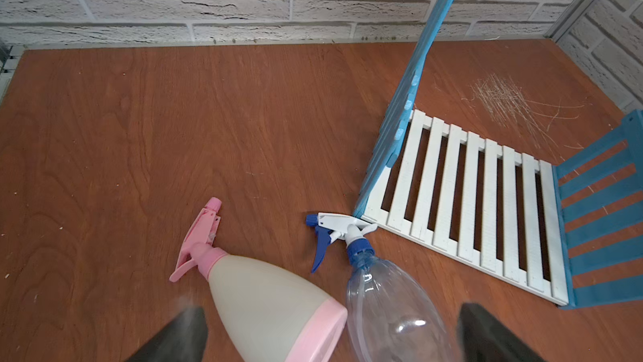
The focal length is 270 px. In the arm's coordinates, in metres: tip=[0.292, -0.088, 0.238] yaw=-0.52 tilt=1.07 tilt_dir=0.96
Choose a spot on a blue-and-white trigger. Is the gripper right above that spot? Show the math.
Blue-and-white trigger: at (338, 224)
Spot straight below the gripper: (306, 339)
Offset right in the picture ≈ 0.040 m
Offset up in the picture ≈ 0.117 m
Picture right, in the arm's axes = (cos(yaw), sin(yaw)) = (cos(-0.52), sin(-0.52)) = (0.868, -0.497)
Picture up, in the arm's axes = (-sin(yaw), cos(yaw)) = (0.497, 0.868)
Move = offset right · picture right + offset up · picture up = 0.040 · (0.868, -0.497) + 0.117 · (0.497, 0.868) = (0.093, 0.082) m
Target = tip + move = (0.292, -0.088) + (0.093, 0.082) = (0.385, -0.006) m
Distance to move = √(0.093² + 0.082²) = 0.124 m
Lined up (within 0.02 m)? 0.124 ≥ 0.02, so no
